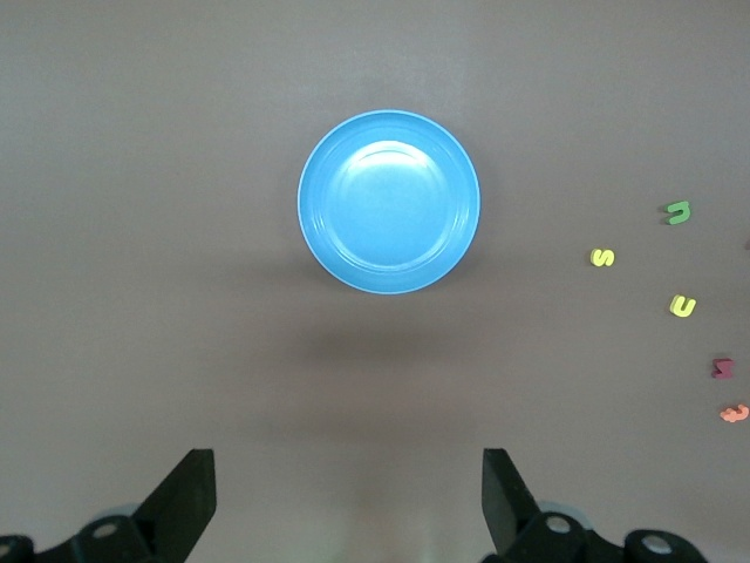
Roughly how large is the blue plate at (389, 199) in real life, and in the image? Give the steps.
True size ≈ 19.7 cm
Opposite edges: (389, 110), (389, 293)
Size in the image = 293 - 110 = 183 px
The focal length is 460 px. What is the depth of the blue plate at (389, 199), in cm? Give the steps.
Depth = focal length · true size / size in the image = 460 · 19.7 / 183 = 49.5 cm
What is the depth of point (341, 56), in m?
0.48
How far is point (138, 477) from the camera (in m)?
0.60
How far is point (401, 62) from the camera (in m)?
0.48
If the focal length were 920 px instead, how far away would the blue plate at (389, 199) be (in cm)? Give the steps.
Depth = focal length · true size / size in the image = 920 · 19.7 / 183 = 99.0 cm
